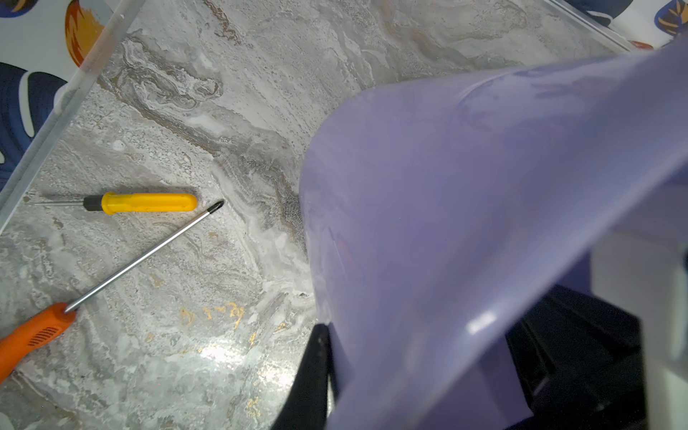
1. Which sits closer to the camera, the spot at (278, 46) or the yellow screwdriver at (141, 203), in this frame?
The yellow screwdriver at (141, 203).
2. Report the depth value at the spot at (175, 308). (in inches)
8.4 inches.
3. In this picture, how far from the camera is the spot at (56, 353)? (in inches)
7.8 inches.
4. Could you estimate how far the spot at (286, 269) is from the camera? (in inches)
9.2 inches.
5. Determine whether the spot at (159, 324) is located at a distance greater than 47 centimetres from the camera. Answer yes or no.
No.
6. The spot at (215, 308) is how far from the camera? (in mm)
219 millimetres.
